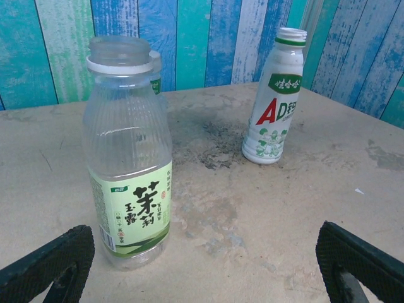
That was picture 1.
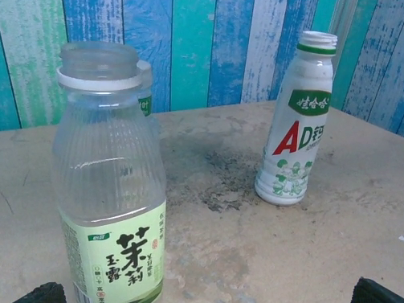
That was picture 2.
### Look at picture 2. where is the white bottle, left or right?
right

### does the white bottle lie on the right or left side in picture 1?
right

